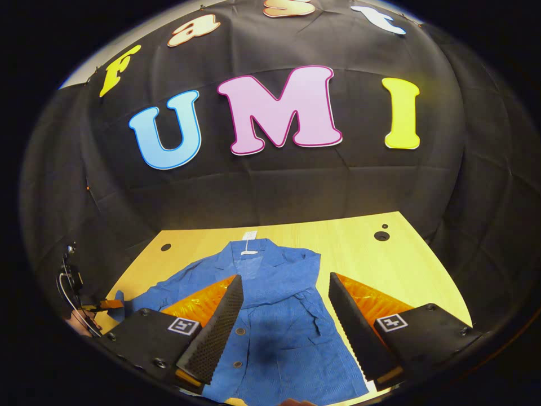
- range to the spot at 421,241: 0.41 metres.
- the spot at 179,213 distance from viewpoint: 0.73 metres.
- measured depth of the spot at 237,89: 0.43 metres.
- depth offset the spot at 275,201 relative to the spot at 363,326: 0.58 metres.
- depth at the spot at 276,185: 0.61 metres.
